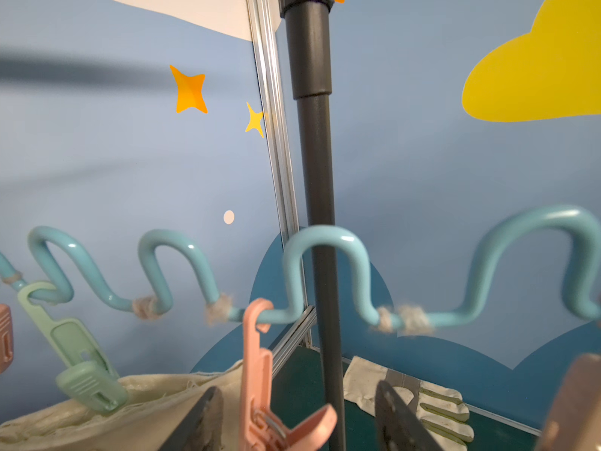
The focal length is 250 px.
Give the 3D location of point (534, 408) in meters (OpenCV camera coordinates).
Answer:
(0.448, 0.326, 0.463)

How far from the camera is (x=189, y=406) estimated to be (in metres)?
0.135

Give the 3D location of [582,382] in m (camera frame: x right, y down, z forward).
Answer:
(0.083, 0.043, 0.072)

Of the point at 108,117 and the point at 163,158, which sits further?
the point at 163,158

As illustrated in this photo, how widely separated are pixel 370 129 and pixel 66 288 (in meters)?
0.445

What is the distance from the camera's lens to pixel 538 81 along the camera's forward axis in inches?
12.86

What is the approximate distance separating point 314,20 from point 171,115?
0.911 feet

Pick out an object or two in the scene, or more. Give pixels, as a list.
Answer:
- pink clip (257, 371)
- cream glove (136, 410)
- green clip (85, 371)

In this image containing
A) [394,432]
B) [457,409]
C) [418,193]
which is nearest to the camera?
[394,432]

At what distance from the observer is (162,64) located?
341mm

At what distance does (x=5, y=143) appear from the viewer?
8.73 inches

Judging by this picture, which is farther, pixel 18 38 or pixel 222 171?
pixel 222 171

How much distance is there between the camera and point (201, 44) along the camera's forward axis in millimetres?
387

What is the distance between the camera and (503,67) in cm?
33.9

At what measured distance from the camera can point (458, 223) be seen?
423 mm

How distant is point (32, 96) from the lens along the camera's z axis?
0.772 ft

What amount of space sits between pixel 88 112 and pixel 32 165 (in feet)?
0.243

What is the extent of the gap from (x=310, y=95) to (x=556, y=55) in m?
0.343
